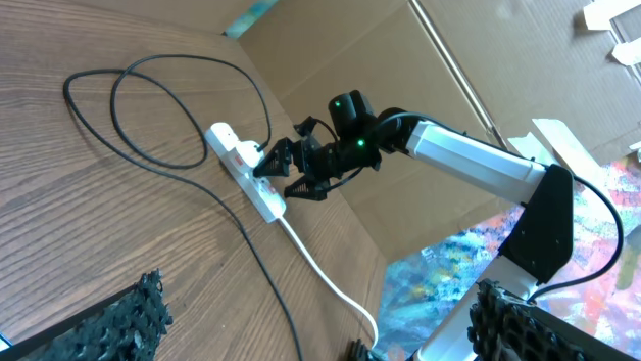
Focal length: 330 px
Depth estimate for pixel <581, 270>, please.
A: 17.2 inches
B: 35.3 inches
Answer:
B
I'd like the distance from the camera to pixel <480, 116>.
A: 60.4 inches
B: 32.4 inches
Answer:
B
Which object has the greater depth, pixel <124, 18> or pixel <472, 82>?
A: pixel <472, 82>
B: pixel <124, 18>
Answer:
A
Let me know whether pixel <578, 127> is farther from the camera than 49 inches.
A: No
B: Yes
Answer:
A
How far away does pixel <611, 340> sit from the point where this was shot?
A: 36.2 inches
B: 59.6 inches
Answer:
A
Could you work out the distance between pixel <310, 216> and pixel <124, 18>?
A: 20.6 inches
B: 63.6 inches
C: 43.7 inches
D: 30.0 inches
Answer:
A
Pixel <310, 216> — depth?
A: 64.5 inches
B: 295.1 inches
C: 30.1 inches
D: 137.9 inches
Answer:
C
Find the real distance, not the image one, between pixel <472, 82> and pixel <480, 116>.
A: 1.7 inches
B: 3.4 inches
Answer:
B
